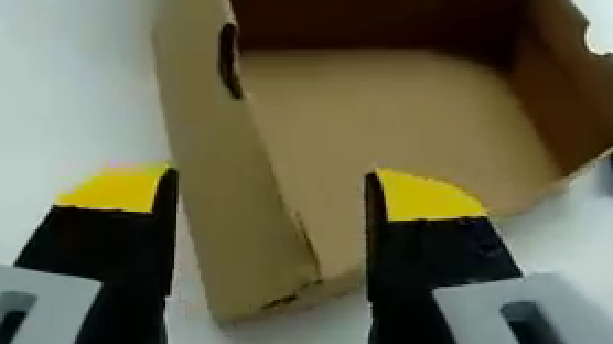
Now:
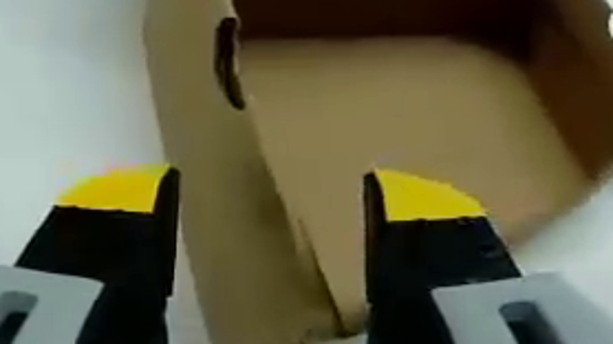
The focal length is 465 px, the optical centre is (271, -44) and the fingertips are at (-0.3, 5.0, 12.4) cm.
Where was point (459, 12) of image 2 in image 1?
[443, 25]
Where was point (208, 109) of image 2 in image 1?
[213, 109]
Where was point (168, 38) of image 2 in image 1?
[175, 45]
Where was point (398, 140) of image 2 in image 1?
[386, 142]
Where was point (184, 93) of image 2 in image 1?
[189, 96]
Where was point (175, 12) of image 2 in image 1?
[182, 22]
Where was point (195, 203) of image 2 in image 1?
[198, 189]
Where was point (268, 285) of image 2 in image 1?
[266, 261]
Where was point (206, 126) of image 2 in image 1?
[211, 125]
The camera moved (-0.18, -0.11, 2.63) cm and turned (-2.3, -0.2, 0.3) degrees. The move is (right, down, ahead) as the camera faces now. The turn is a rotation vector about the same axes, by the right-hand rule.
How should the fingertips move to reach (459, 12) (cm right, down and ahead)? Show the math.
Match in image 1: (443, 25)
Lens distortion: too large to triangulate
Estimated depth ≈ 30.4 cm
Right of the camera ≈ 13.1 cm
Down from the camera ≈ 3.9 cm
Offset = (right, down, depth) - fingertips = (13.1, 3.9, 30.4) - (-0.3, 5.0, 12.4) = (13.4, -1.1, 18.0) cm
Is that point where the fingertips would close? no
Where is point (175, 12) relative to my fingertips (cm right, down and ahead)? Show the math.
Match in image 1: (182, 22)
Lens distortion: small
Without the rotation = (182, 22) rotated by (2.3, 0.2, -0.3) degrees = (184, 3)
Shift in x = 184 - 175 = 9 px, too small to triangulate
Estimated depth ≈ 17.8 cm
Right of the camera = (x - centre x) · depth / focal length = (175 - 271) · 17.8 / 465 = -3.7 cm
Down from the camera = (y - centre y) · depth / focal length = (12 - (-44)) · 17.8 / 465 = 2.1 cm
Offset = (right, down, depth) - fingertips = (-3.7, 2.1, 17.8) - (-0.3, 5.0, 12.4) = (-3.4, -2.9, 5.4) cm
Is that point where the fingertips would close? no
